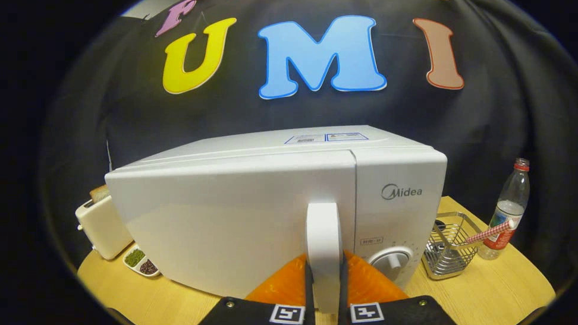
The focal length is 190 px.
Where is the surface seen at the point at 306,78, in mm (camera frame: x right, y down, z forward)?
(37, -260, 480)

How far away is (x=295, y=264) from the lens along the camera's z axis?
0.372ft

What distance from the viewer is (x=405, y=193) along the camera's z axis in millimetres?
112

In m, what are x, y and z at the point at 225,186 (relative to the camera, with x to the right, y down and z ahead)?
(-0.045, 0.018, 0.133)

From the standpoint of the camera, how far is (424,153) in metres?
0.107

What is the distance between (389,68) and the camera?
411mm

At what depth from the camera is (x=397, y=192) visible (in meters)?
0.113

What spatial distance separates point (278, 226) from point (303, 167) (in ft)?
0.173

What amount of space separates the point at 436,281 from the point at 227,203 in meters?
0.322

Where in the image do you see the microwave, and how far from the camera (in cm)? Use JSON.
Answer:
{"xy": [273, 211], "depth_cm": 13.1}

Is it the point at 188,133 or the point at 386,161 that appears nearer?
the point at 386,161

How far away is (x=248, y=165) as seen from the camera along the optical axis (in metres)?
0.128

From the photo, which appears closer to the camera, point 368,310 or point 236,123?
point 368,310

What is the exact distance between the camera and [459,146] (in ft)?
1.272

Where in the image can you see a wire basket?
(449,246)

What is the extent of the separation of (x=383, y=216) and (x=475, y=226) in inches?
8.70

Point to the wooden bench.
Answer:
[495, 300]

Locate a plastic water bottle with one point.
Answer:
[507,208]

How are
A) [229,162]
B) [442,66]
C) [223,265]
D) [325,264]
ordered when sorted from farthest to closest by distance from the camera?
[442,66] > [223,265] > [229,162] > [325,264]

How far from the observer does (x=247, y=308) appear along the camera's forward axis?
0.210 ft

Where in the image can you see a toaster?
(100, 225)

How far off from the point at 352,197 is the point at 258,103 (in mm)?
478
